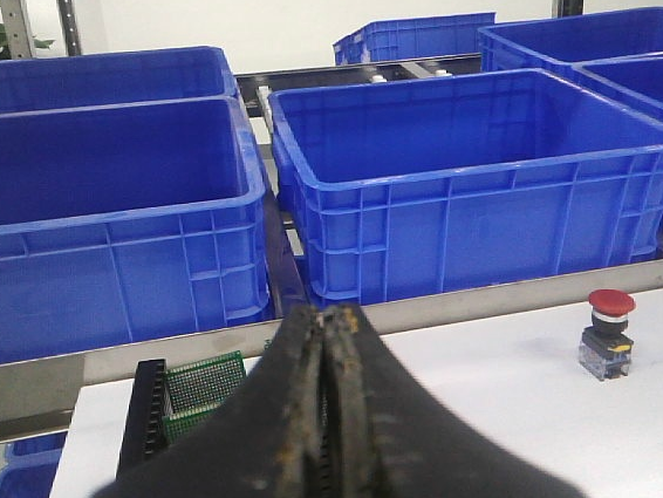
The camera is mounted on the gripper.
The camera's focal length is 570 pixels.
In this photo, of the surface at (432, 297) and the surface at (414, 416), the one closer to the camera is the surface at (414, 416).
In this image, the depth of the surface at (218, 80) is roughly 39.9 inches.
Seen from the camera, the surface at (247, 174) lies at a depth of 22.4 inches.
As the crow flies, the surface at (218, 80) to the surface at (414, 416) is 39.9 inches.
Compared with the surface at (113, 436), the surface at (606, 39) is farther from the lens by 26.5 inches.
